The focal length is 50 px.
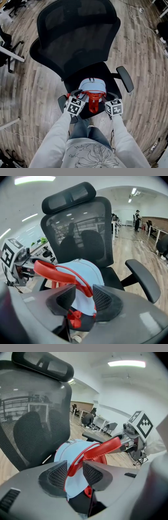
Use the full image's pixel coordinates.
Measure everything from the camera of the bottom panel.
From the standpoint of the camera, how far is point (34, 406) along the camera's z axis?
12.8cm

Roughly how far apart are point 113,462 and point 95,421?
2.743m

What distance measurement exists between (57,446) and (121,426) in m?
2.950

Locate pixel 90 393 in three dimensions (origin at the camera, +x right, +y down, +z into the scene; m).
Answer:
(0.582, -3.170, 3.101)

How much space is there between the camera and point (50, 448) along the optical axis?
271mm

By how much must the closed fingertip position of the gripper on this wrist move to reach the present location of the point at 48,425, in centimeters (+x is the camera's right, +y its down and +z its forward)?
(-18.1, -11.0, 10.9)

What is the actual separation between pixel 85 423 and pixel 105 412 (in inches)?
61.91

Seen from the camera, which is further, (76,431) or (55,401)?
(76,431)

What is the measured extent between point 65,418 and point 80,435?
4.694ft

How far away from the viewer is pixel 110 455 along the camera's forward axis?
139.1 centimetres

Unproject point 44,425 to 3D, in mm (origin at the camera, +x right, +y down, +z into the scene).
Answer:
(-197, -53, 199)

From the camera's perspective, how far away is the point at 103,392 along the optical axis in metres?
2.478

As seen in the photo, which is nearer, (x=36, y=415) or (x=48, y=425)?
(x=36, y=415)

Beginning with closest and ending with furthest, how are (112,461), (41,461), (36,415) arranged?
1. (36,415)
2. (41,461)
3. (112,461)

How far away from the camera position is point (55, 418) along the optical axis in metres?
0.256

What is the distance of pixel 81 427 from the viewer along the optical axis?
2372mm

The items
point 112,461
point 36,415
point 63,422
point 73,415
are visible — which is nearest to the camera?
point 36,415

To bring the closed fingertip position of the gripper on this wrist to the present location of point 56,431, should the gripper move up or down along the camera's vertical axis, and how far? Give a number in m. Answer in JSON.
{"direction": "up", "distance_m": 0.083}

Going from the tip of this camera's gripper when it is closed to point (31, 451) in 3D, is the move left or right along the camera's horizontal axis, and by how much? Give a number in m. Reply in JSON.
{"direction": "left", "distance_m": 0.233}

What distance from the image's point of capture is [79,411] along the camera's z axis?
4.494 metres

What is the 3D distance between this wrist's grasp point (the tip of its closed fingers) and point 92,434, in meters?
0.391

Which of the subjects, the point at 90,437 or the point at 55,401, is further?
the point at 90,437

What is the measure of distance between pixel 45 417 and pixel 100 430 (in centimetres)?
276.0

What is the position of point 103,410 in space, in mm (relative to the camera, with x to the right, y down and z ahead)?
(1221, -1581, 2834)

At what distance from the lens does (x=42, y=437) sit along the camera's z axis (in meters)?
0.200

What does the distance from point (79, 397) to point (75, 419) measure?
2.693 meters

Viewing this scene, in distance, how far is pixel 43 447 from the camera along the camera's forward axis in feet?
0.719
